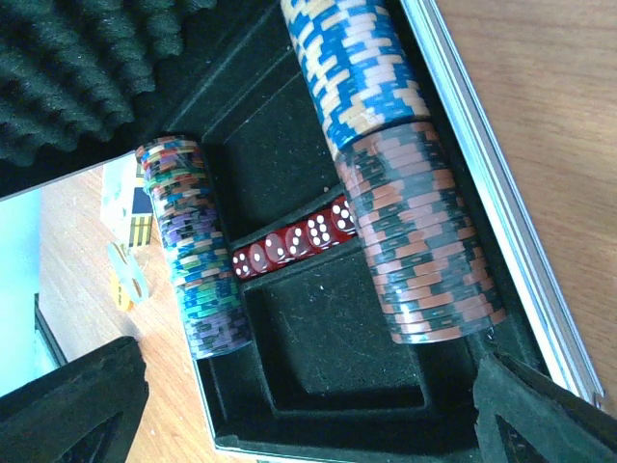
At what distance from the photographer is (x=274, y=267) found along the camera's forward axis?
0.664ft

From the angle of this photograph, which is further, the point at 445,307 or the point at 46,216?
the point at 46,216

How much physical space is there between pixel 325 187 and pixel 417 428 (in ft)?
0.36

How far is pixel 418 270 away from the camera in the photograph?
0.12m

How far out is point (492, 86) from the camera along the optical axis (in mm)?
135

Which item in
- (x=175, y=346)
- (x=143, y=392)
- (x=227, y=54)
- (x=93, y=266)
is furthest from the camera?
(x=93, y=266)

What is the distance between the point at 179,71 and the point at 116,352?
163mm

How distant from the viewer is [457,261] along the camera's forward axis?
11.0 centimetres

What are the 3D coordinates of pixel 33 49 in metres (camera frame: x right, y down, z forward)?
(-0.113, -0.074, 0.153)

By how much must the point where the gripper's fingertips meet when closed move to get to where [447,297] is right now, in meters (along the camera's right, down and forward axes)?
(0.040, -0.013, 0.015)

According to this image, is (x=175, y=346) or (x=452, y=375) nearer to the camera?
(x=452, y=375)

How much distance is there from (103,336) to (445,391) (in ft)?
1.43

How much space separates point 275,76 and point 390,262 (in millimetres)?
121

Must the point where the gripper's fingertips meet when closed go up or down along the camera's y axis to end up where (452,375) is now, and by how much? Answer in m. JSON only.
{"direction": "down", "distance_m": 0.023}

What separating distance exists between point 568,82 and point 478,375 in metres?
0.10

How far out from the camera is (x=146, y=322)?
36.3 cm

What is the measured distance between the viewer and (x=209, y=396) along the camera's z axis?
0.767 feet

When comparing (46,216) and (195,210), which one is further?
(46,216)

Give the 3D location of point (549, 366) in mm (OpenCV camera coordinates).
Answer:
(67, 38, 103)

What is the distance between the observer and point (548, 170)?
0.413 feet

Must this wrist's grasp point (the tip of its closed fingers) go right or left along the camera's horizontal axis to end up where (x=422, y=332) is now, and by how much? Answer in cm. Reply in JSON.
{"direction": "right", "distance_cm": 3.4}

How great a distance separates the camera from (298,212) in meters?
0.18

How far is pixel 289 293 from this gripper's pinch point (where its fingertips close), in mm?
115

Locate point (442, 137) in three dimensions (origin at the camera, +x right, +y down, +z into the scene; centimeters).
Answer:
(4.2, -2.9, 11.7)

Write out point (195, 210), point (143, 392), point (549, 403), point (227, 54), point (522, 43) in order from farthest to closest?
point (195, 210), point (227, 54), point (522, 43), point (143, 392), point (549, 403)

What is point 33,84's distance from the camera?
0.526ft

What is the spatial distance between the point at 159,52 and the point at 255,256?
0.384 feet
